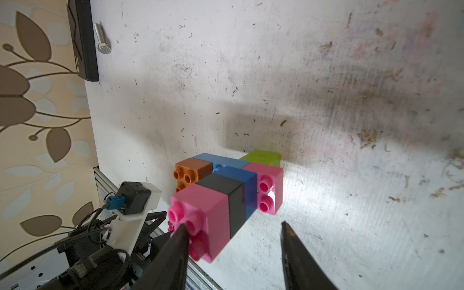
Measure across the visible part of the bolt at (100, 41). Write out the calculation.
Actual size ≈ 6.8 cm
Edges: (94, 25), (106, 53)
Size in the image = √((106 - 94)² + (53 - 25)²) = 30 px
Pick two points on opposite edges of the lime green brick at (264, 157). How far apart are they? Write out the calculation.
Actual size ≈ 3.7 cm
Edges: (246, 154), (280, 160)
Size in the image = √((280 - 246)² + (160 - 154)²) = 35 px
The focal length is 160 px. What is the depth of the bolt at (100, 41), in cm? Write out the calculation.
Depth = focal length × actual size / size in the image = 160 × 6.8 / 30 = 36.3 cm
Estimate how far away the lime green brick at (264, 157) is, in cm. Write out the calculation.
Depth = focal length × actual size / size in the image = 160 × 3.7 / 35 = 16.9 cm
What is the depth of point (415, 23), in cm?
10.7
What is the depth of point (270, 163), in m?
0.16
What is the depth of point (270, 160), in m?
0.17
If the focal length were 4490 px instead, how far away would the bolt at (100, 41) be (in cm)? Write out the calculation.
Depth = focal length × actual size / size in the image = 4490 × 6.8 / 30 = 1017.7 cm
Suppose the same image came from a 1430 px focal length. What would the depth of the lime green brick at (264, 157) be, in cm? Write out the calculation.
Depth = focal length × actual size / size in the image = 1430 × 3.7 / 35 = 151.2 cm
